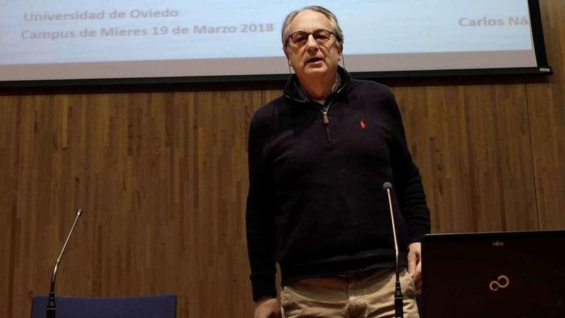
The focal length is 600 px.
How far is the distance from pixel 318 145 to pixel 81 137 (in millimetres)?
2047

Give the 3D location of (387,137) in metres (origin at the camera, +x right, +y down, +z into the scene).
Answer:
(0.29, -0.06, 1.67)

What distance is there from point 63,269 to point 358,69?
189cm

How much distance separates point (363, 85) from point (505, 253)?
0.71 m

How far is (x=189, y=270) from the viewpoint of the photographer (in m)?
3.12

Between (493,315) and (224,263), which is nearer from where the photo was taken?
(493,315)

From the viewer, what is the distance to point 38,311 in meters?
2.15

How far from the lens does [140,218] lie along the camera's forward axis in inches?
125

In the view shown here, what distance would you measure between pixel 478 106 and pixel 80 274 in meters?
2.30

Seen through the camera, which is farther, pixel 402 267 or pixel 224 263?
pixel 224 263

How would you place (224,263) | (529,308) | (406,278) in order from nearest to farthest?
(529,308)
(406,278)
(224,263)

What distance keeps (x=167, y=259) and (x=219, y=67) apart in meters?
1.07

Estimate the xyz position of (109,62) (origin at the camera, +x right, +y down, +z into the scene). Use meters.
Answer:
(-0.95, -0.53, 3.28)

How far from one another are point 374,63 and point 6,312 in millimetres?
2348

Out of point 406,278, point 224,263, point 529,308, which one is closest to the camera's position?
point 529,308

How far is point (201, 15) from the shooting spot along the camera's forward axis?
10.9 ft

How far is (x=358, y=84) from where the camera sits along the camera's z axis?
173 cm

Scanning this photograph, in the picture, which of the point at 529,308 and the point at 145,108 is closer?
the point at 529,308

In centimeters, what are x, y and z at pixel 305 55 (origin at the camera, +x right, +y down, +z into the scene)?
(7, -29, 169)

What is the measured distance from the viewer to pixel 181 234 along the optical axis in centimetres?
315

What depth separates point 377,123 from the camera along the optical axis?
1666mm

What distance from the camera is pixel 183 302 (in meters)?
3.09

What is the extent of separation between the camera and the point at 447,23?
326cm
